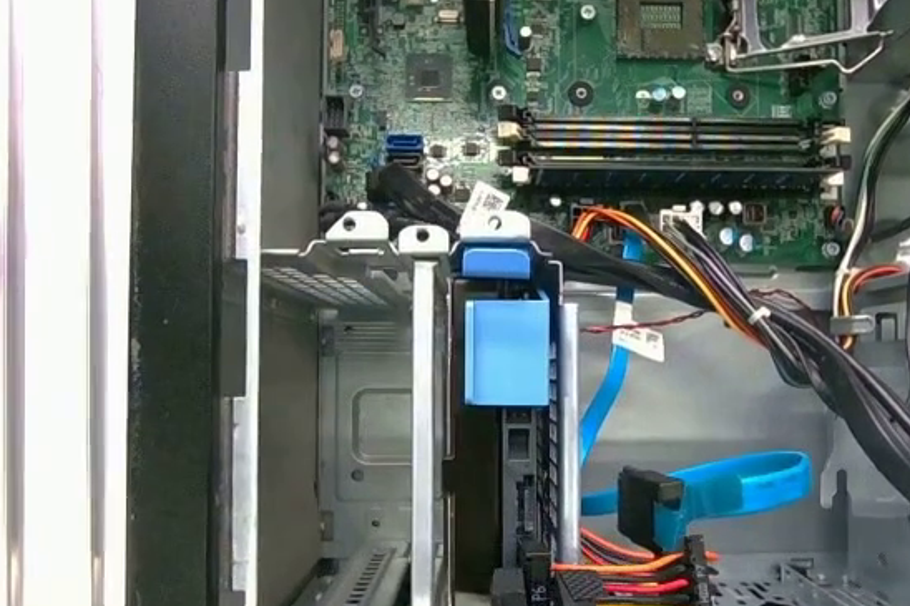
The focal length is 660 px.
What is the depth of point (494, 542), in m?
0.167
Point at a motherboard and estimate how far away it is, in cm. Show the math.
Position in the image: (548, 72)
Endpoints: (324, 103), (839, 103)
Span in the image = 839 − 324 = 515 px
Physical span ≈ 24.1 cm
Depth = focal length × physical span / span in the image = 660 × 24.1 / 515 = 30.9 cm
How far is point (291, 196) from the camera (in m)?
0.244
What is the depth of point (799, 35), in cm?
29.9
